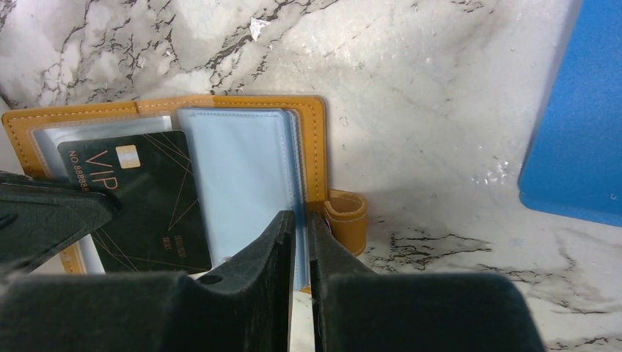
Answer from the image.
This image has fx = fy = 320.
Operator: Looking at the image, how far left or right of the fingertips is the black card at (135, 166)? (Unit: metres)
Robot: 0.079 to the left
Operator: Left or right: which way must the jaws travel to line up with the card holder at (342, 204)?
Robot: right
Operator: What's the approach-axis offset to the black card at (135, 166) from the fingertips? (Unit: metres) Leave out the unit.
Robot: 0.019
